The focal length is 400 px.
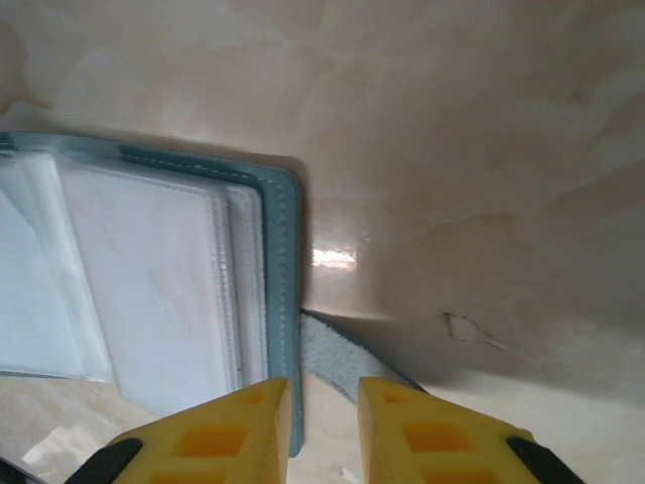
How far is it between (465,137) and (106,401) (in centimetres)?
20.2

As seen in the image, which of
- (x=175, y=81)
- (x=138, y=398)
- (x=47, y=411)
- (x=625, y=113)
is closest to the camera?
(x=625, y=113)

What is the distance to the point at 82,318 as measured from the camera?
14.9 cm

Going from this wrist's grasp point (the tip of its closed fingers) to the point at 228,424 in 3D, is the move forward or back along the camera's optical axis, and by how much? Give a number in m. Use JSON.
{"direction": "back", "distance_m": 0.024}

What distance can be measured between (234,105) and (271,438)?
0.07 meters

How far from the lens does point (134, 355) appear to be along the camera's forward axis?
0.14 m

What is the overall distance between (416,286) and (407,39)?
5.3 centimetres

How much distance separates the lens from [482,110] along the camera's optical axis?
74mm

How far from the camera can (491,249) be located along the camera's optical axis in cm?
8.4

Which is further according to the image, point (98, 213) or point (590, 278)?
point (98, 213)

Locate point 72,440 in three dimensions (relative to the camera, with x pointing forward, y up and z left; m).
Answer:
(0.235, -0.116, 0.150)

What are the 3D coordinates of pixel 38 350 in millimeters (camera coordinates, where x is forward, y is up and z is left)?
(157, -42, 114)

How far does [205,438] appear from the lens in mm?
70

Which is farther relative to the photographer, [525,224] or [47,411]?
[47,411]

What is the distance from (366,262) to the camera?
9.8 centimetres

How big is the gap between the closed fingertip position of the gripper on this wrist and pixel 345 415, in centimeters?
3.7

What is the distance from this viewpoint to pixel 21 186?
0.409 feet

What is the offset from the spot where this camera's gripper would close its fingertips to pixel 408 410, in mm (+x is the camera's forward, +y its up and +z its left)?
(-21, 5, -15)

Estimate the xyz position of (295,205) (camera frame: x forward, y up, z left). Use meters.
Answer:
(0.096, 0.010, 0.006)

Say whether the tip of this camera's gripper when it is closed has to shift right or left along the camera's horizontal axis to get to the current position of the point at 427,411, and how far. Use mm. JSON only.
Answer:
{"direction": "right", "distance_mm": 19}

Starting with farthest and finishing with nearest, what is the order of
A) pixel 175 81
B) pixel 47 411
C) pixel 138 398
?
pixel 47 411, pixel 138 398, pixel 175 81

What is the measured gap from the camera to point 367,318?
105 millimetres

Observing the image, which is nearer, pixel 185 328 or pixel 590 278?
pixel 590 278

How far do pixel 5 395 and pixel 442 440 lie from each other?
11.56 inches

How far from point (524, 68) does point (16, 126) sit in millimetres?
153

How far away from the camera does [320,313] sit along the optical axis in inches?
4.37

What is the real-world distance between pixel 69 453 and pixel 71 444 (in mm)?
15
